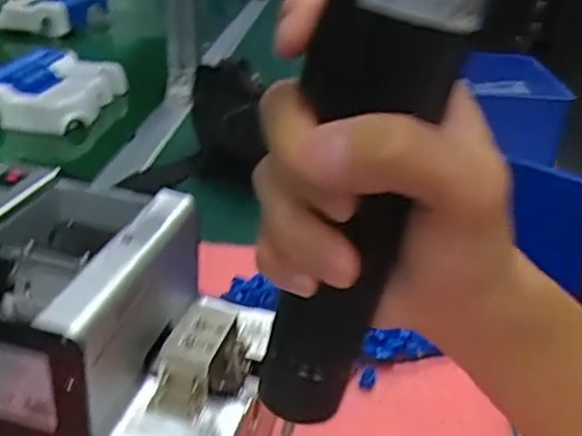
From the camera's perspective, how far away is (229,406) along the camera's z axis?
11.99 inches

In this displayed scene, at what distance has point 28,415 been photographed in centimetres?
26.6

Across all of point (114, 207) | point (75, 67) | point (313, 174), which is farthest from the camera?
point (75, 67)

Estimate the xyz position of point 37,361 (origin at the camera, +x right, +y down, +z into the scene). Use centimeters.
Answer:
(-10.0, 5.7, 25.2)

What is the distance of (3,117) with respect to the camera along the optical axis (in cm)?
76.5

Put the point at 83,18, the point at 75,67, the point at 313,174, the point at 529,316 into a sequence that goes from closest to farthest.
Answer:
the point at 313,174, the point at 529,316, the point at 75,67, the point at 83,18

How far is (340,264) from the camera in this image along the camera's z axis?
0.631 feet

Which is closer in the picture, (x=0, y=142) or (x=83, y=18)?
(x=0, y=142)

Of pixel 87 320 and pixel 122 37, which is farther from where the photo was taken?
pixel 122 37

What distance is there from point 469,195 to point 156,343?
0.219m

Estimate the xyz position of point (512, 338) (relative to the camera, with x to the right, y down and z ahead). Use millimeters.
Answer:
(82, 45, 237)

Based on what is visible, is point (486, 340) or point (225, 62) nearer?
point (486, 340)

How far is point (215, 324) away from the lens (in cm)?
32.2

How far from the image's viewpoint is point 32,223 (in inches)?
14.15

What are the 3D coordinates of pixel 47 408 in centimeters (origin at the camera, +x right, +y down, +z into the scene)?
(-10.0, 7.8, 26.2)

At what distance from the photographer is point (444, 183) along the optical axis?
0.173m

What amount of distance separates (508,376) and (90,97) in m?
0.672

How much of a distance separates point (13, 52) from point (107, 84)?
1.309 ft

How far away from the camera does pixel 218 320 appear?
0.325 m

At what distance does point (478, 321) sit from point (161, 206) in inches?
6.78

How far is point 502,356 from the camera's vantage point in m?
0.245

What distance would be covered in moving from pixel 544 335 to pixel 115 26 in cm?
108.2
